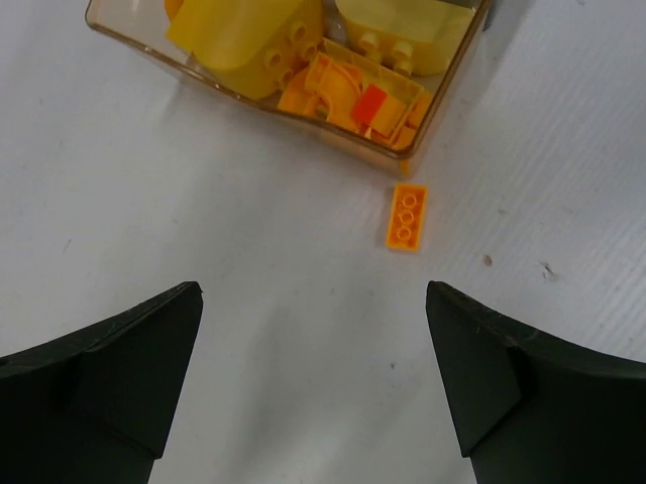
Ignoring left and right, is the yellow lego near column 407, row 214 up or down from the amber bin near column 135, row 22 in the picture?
Down

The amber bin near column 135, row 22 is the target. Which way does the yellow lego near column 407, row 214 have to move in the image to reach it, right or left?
Left

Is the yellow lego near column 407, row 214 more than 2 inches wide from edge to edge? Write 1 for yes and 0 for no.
0

